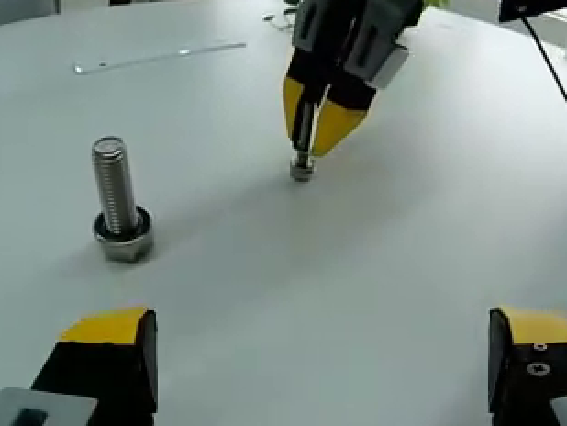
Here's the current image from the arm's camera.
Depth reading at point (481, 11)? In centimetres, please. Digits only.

211

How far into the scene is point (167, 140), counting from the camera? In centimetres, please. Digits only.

33

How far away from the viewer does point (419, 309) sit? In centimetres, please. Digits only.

20

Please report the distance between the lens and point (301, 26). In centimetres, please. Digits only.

25

